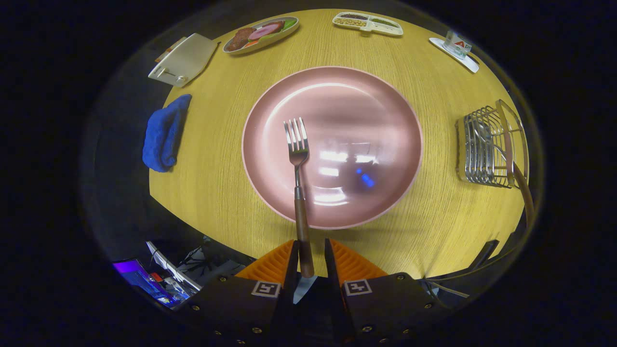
From the camera's point of view, which is nearer: point (201, 124) or point (265, 68)? Answer in JSON.
=> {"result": "point (265, 68)"}
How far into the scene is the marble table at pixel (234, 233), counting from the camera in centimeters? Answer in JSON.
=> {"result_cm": null}
Check whether the camera can see a yellow wood-grain table. Answer in JSON.
=> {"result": true}
What's the range from the camera to the steel fork at pixel (299, 183) in centimeters? Answer in JSON.
=> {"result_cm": 16.5}
